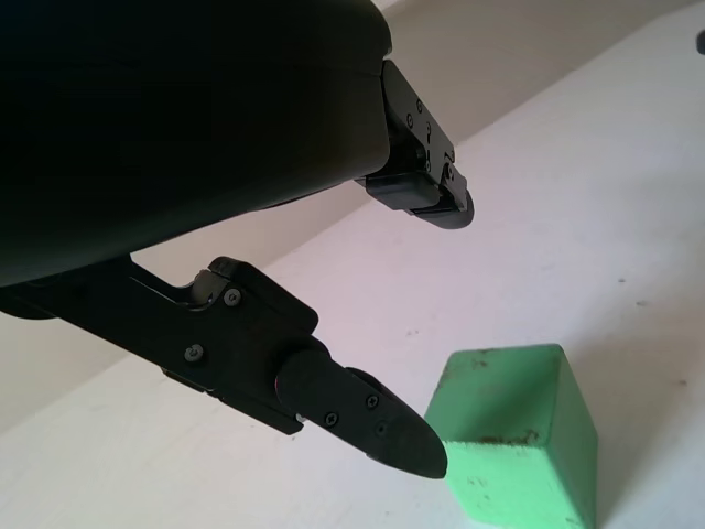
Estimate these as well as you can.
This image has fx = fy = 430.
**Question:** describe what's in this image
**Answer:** A black robot gripper with its fingers apart is over a pale surface, with a scuffed green block near the tip of one finger.

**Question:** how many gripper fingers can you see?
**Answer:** Two fingers

**Question:** Going by depth from the camera, is the spot at pixel 434,359 the nearer one relative to the green block at 517,434?
**Answer:** Nope.

**Question:** distance camera the spot at pixel 426,39
Reply in plain English.
**Answer:** Around 21.9in.

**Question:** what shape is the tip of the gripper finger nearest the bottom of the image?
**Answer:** It tapers to a rounded end.

